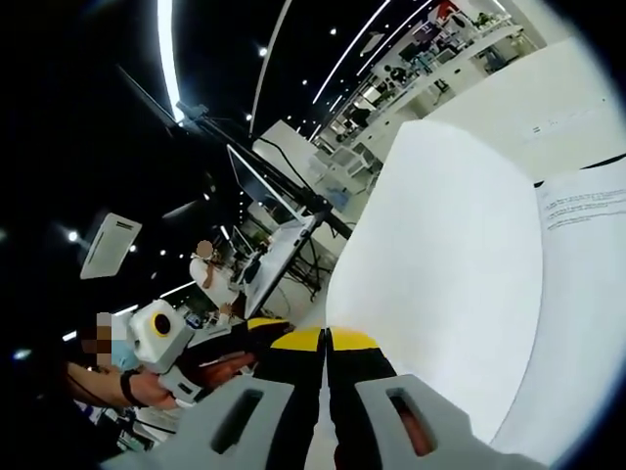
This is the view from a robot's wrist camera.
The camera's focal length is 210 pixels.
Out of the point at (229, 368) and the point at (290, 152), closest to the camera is the point at (229, 368).
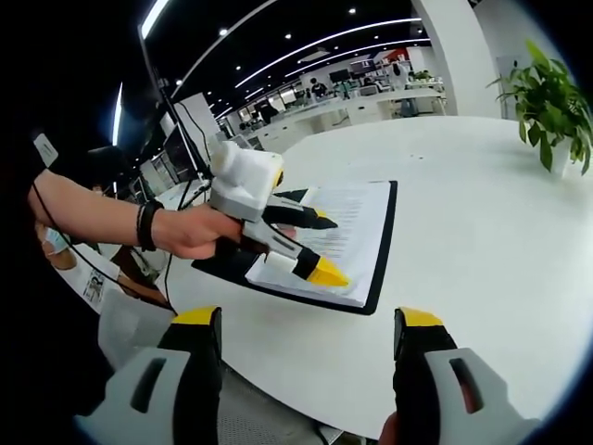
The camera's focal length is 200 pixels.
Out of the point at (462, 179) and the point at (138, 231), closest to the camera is the point at (138, 231).
